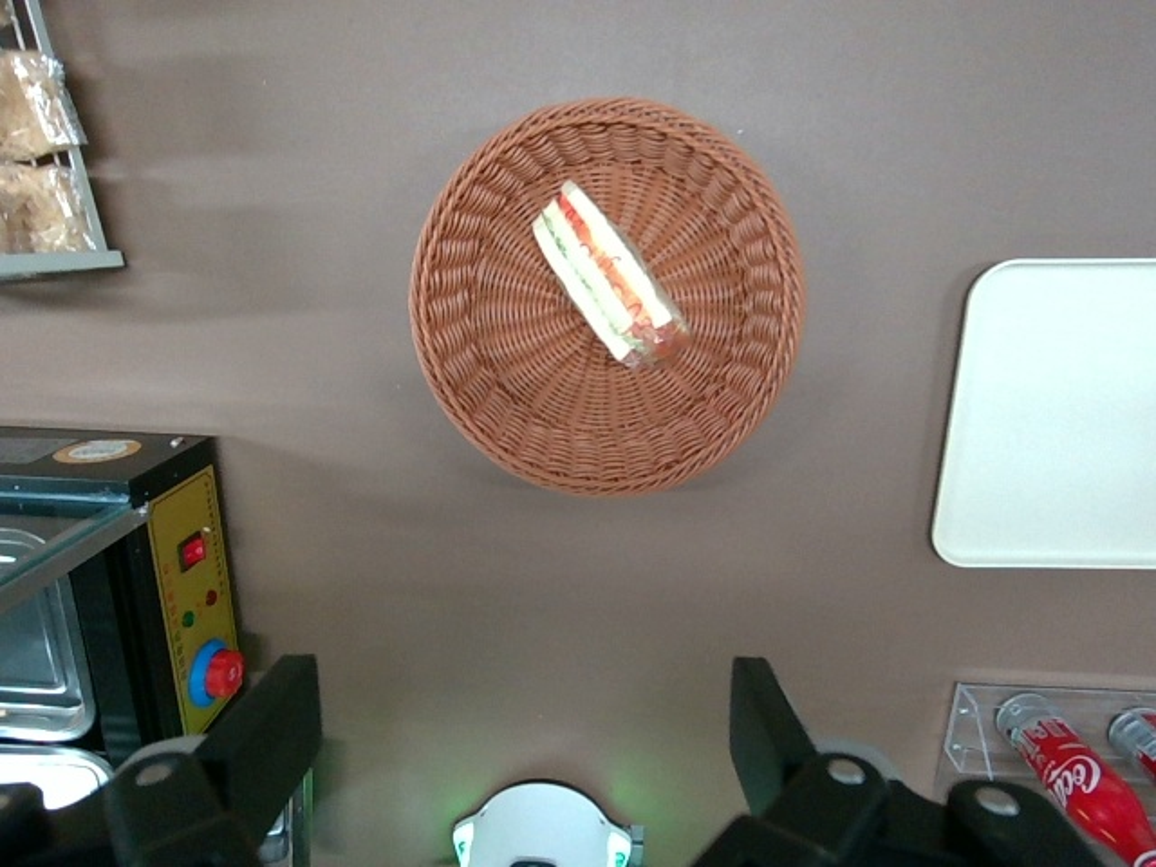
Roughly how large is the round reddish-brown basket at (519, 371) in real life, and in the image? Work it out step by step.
Physical size ~ 29.0 cm
Edge pixels: (606, 100), (606, 494)
Size in pixels = 494 - 100 = 394 px
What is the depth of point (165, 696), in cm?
57.0
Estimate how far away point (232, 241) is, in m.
0.578
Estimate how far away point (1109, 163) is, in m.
0.526
